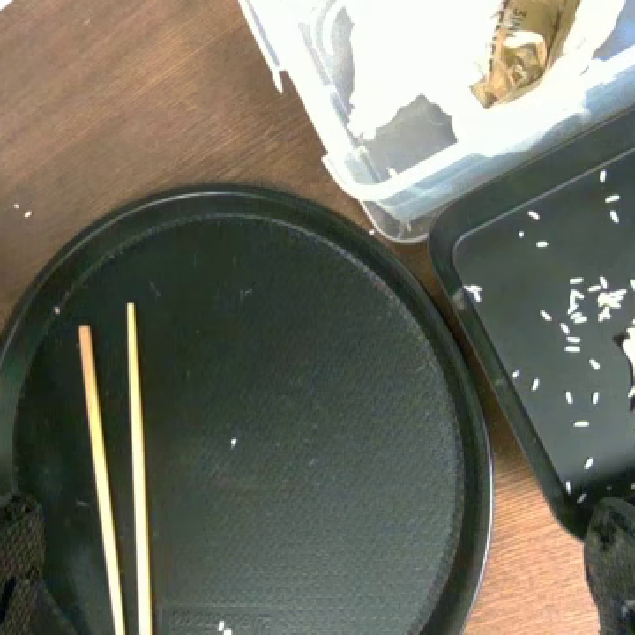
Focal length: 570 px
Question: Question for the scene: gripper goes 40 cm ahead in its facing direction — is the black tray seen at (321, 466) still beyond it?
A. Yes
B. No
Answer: B

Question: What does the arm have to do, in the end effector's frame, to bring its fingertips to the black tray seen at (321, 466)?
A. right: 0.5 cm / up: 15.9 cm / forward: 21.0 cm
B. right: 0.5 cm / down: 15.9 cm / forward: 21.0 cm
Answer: B

